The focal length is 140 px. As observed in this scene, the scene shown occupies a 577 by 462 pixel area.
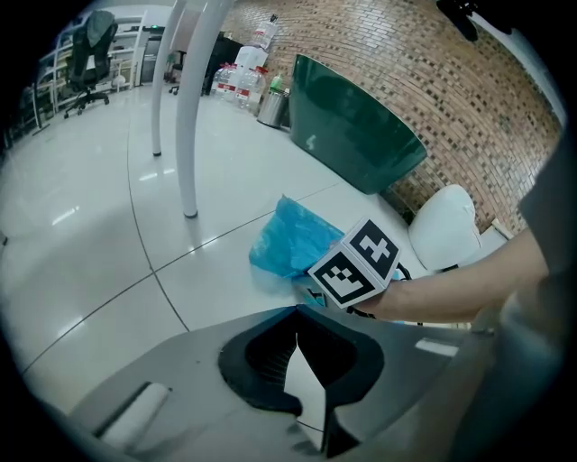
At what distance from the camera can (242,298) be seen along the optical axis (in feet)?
0.727

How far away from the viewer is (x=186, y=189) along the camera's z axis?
0.671 ft

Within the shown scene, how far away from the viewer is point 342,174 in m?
0.848

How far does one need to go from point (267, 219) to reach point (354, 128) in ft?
2.472

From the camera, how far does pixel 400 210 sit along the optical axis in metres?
1.088

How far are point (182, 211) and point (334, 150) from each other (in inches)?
34.66

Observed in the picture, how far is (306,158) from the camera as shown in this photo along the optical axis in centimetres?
81.7

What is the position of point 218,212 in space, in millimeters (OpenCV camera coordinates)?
(-172, -48, 304)

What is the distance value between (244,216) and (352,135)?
77.7cm

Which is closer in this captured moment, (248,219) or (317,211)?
(248,219)

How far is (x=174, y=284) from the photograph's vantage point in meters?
0.180

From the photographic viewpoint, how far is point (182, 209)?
0.264 meters

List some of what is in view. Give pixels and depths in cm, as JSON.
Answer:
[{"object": "dark green bin", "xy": [361, 135], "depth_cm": 62.6}, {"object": "bag", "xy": [293, 239], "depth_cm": 34.1}]

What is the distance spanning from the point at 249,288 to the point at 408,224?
151.4cm

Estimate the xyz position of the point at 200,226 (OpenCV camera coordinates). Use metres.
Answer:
(-0.194, -0.014, 0.264)

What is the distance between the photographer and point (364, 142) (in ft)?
2.095

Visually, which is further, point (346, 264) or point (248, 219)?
point (248, 219)

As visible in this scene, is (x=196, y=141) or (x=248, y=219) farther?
(x=196, y=141)
